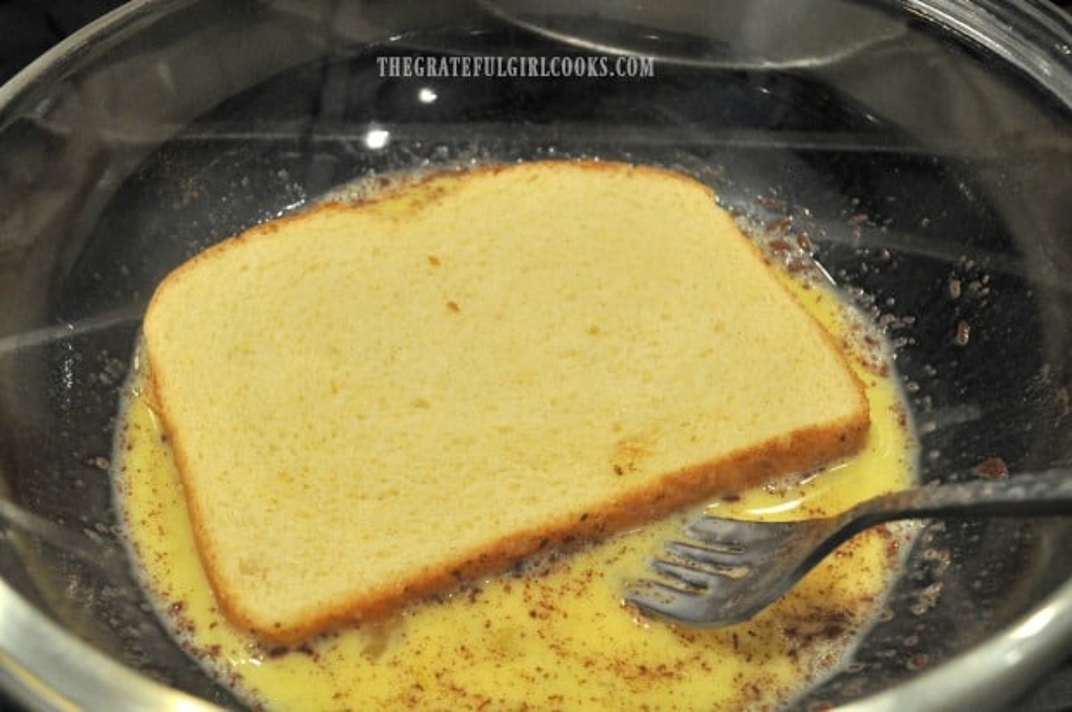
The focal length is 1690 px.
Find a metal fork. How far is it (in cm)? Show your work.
Position in the image: (794, 548)
Endpoints: (625, 597), (1071, 472)
Apparent span = √((1071 − 625)² + (597 − 472)²) = 463 px
True span ≈ 7.5 cm
Depth = focal length × true span / apparent span = 1690 × 7.5 / 463 = 27.4 cm
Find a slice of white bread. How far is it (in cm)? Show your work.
Position in the image: (476, 381)
Endpoints: (170, 438), (808, 318)
Apparent span = √((808 − 170)² + (438 − 318)²) = 649 px
True span ≈ 11.6 cm
Depth = focal length × true span / apparent span = 1690 × 11.6 / 649 = 30.2 cm
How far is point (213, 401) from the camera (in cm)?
29.7
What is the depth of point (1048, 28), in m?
0.319
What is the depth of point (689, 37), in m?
0.354
